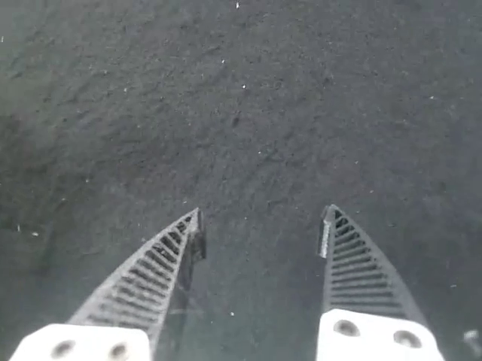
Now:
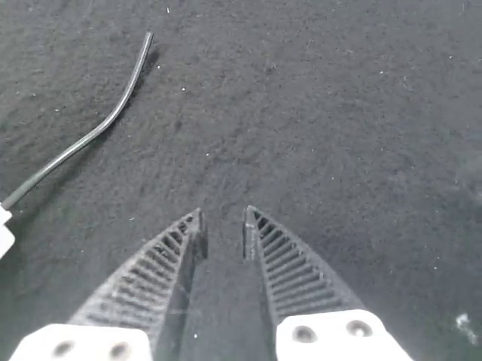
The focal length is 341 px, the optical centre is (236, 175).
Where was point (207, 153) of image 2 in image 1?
[259, 151]
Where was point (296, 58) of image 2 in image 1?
[353, 71]
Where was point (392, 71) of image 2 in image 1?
[443, 97]
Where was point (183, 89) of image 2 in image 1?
[243, 86]
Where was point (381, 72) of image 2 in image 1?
[432, 97]
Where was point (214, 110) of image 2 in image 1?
[270, 111]
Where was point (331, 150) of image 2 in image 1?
[374, 165]
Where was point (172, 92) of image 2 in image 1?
[233, 87]
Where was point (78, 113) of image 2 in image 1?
[144, 96]
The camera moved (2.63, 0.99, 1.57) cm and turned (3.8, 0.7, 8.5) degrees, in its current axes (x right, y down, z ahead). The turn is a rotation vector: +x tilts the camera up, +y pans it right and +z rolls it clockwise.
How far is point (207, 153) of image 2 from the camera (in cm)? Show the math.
In image 1: (259, 151)
Lens distortion: small
Without the rotation = (259, 151) rotated by (-3.8, -0.7, -8.5) degrees = (253, 171)
Disparity in x = 253 − 207 = 46 px
Pixels from centre = 253 − 236 = 17 px
Depth = (focal length × move right − pixels from centre × move ahead) / disparity = (341 × 2.63 − 17 × 1.57) / 46 = (896.83 − 26.69) / 46 = 870.14 / 46 = 18.9 cm
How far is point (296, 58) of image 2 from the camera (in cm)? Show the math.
In image 1: (353, 71)
Lens distortion: small
Without the rotation = (353, 71) rotated by (-3.8, -0.7, -8.5) degrees = (332, 80)
Disparity in x = 332 − 296 = 36 px
Pixels from centre = 332 − 236 = 96 px
Depth = (focal length × move right − pixels from centre × move ahead) / disparity = (341 × 2.63 − 96 × 1.57) / 36 = (896.83 − 150.72) / 36 = 746.11 / 36 = 20.7 cm
